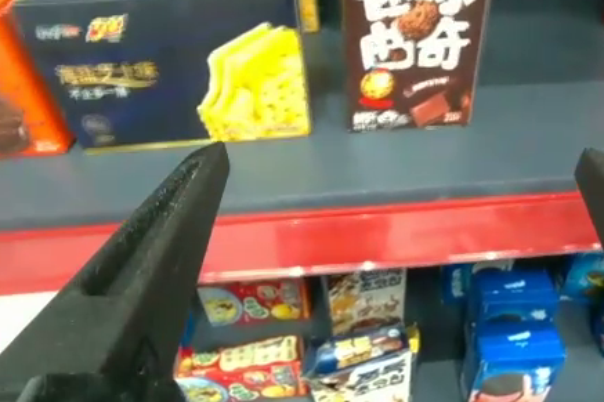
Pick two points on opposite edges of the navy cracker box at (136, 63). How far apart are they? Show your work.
True size ≈ 15.7 cm
Edge pixels: (38, 70), (300, 54)
Size in pixels = √((300 - 38)² + (70 - 54)²) = 262 px
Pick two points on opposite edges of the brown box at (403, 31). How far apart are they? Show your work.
True size ≈ 8.8 cm
Edge pixels: (344, 31), (483, 31)
Size in pixels = 483 - 344 = 139 px
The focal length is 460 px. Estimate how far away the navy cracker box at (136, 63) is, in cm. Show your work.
Depth = focal length × true size / size in pixels = 460 × 15.7 / 262 = 27.6 cm
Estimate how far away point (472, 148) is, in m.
0.317
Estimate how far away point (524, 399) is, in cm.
55.4
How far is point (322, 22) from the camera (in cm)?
46.1
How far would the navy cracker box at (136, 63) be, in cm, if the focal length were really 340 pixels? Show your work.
Depth = focal length × true size / size in pixels = 340 × 15.7 / 262 = 20.4 cm
